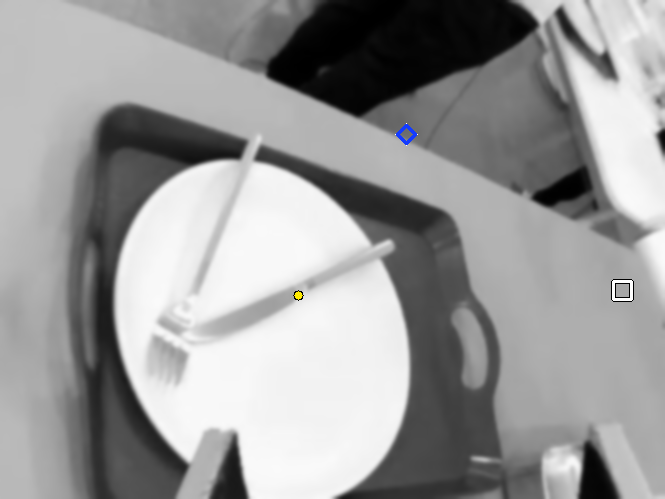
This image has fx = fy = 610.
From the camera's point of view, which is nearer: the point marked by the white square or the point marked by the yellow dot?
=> The point marked by the yellow dot.
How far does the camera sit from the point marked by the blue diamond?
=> 230.4 centimeters.
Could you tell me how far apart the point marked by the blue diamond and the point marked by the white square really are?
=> 143.9 centimeters.
